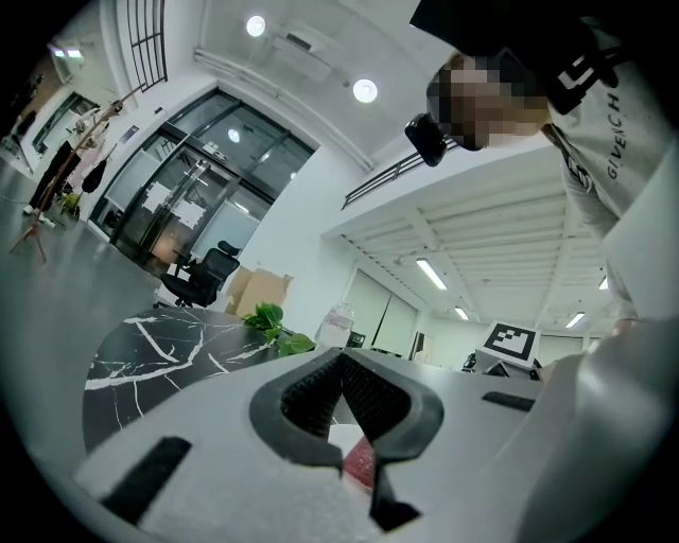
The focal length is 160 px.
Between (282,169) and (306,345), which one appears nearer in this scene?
(306,345)

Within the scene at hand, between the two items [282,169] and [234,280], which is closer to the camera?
[234,280]

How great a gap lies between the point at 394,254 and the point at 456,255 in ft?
4.474

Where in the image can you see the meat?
(362, 462)

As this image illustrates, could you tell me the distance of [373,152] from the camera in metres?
3.821

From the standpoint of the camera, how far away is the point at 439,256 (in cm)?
268.7

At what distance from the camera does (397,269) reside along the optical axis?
4.258 metres

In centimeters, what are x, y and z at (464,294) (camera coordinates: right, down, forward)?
(313.0, 58.4, 345.3)

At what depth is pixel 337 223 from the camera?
2.978m

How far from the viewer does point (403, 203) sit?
1.824 meters

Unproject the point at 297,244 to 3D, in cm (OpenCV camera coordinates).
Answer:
(-87.9, -55.4, 321.2)

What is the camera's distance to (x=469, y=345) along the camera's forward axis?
440.5 cm

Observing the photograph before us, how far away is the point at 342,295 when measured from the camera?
12.438ft

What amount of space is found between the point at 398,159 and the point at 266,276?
383.5 cm

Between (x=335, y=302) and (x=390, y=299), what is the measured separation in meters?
2.205

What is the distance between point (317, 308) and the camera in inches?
134.56

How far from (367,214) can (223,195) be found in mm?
2881

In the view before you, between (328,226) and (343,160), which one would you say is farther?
(343,160)
